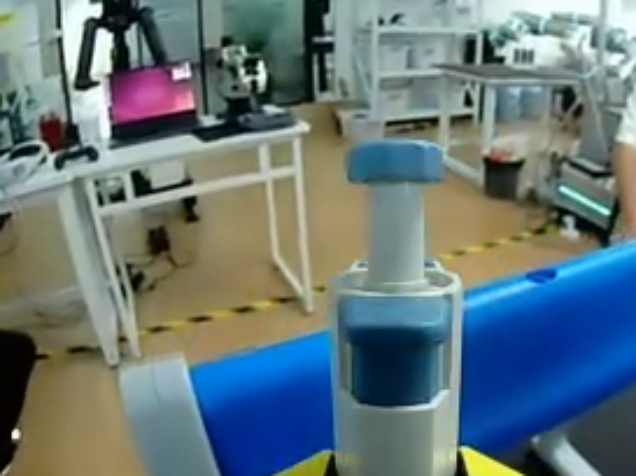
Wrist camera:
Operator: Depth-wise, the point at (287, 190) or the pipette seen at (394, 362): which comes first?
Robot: the pipette seen at (394, 362)
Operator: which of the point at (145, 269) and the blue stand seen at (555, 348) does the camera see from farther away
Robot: the point at (145, 269)
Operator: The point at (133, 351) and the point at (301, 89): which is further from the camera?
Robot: the point at (301, 89)
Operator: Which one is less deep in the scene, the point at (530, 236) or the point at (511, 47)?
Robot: the point at (530, 236)
